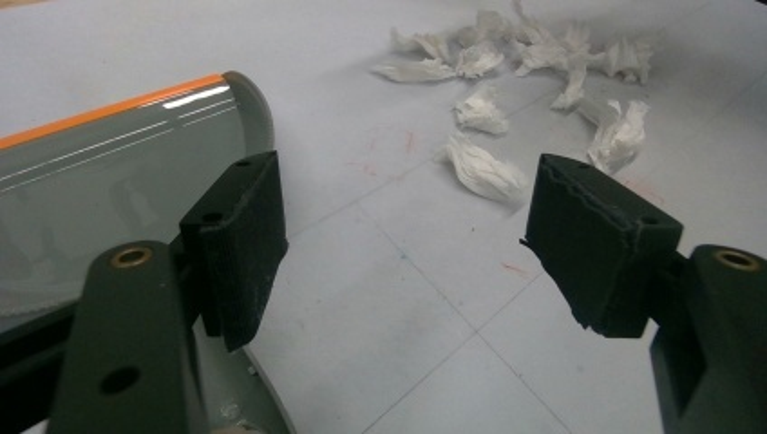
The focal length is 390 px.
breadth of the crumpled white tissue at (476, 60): 2.4cm.
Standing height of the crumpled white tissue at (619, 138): 1.7cm.
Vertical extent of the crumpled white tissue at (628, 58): 2.0cm.
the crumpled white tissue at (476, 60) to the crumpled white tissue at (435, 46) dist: 4.2cm.
